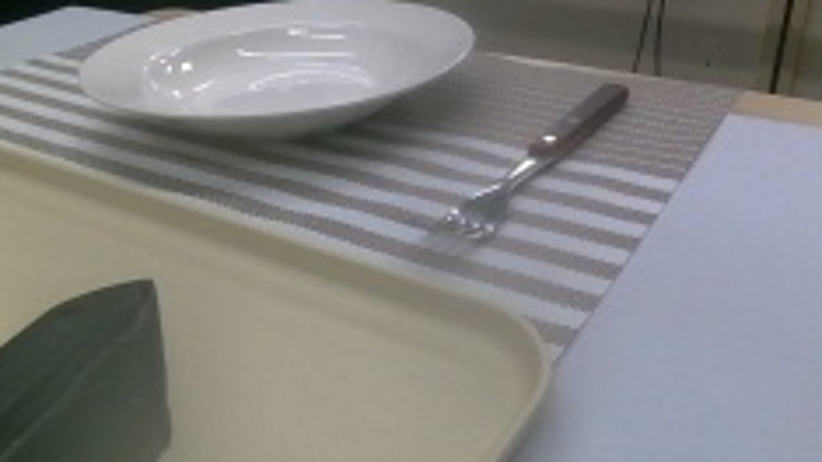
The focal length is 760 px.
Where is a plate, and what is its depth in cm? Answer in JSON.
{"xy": [274, 68], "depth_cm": 46.7}
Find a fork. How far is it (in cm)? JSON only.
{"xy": [477, 218], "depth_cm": 31.3}
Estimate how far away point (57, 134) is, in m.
0.409
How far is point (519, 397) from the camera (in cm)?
21.5
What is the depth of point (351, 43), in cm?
46.8
